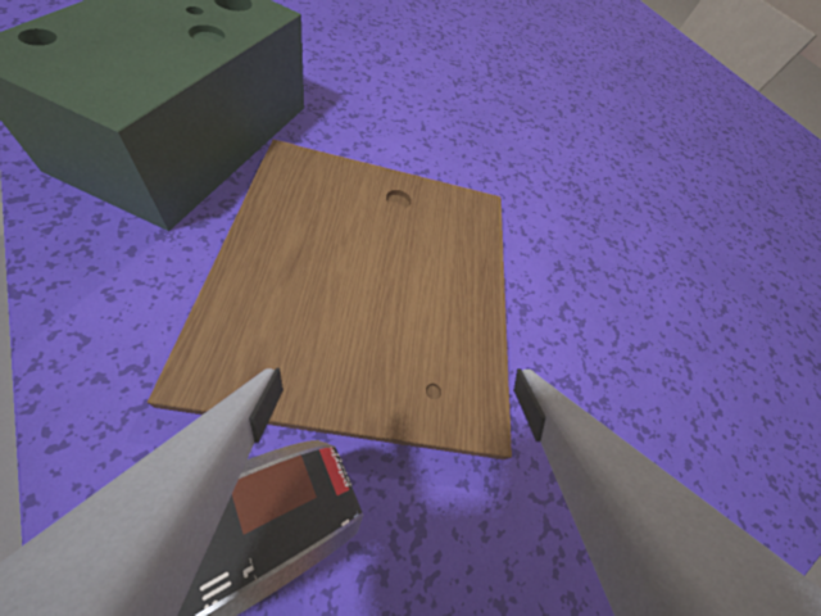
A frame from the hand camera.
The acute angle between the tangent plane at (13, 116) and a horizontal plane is 90 deg.
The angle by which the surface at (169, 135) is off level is 90 deg.
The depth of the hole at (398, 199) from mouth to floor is 0.5 cm.
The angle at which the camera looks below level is 58 deg.
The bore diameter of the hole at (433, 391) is 0.9 cm.
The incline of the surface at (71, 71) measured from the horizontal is 0 deg.
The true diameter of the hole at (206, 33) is 2.0 cm.
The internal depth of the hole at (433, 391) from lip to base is 0.4 cm.
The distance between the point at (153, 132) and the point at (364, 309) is 14.4 cm.
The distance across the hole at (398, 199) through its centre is 2.0 cm.
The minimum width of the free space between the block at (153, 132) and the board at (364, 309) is 0.9 cm.
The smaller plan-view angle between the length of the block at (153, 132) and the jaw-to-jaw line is 68 deg.
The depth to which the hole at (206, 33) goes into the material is 0.4 cm.
